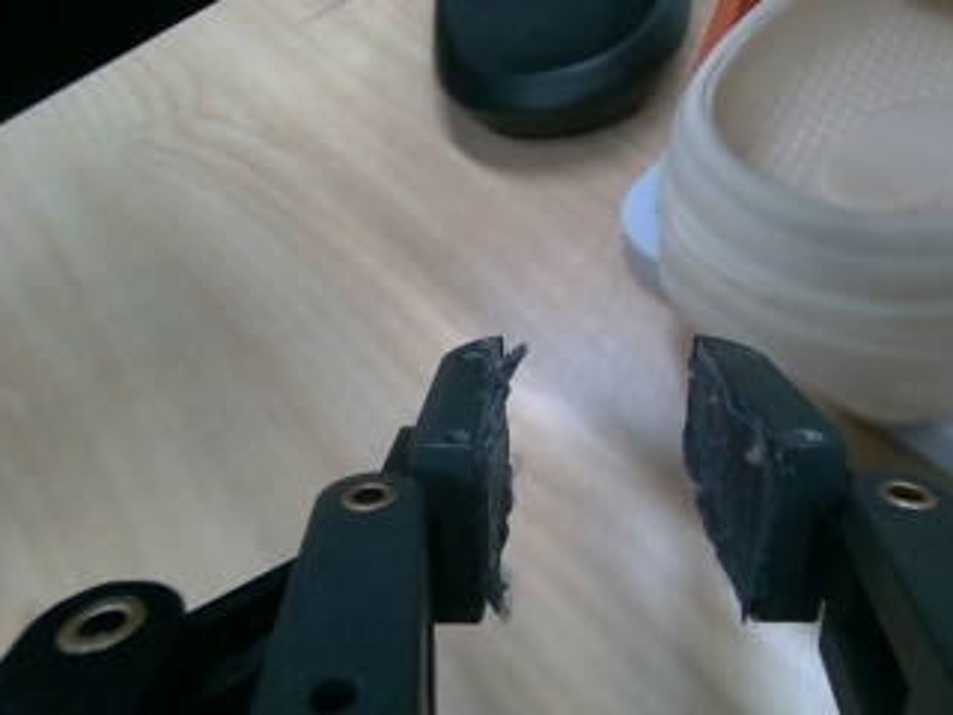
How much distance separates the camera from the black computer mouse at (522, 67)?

about 0.205m

